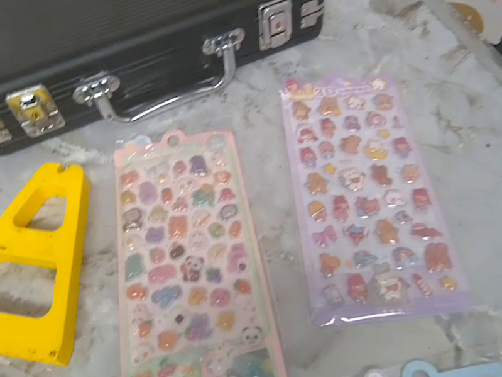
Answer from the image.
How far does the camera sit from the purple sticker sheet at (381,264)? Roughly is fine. 27 centimetres
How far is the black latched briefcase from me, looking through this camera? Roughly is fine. 33 centimetres
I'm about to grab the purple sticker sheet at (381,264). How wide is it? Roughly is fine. 10 centimetres
